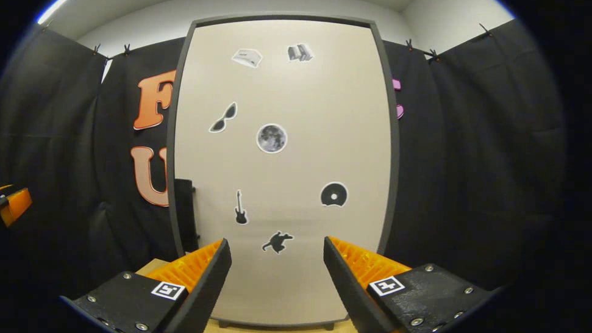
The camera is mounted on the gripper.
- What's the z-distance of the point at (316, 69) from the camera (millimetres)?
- 273 mm
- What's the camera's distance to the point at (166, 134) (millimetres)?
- 671 mm
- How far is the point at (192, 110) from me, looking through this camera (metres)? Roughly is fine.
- 0.26 m
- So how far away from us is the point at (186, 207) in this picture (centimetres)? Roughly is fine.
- 25 cm
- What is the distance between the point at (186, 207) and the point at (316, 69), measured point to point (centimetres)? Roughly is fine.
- 32 cm
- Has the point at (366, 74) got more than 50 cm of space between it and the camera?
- nope
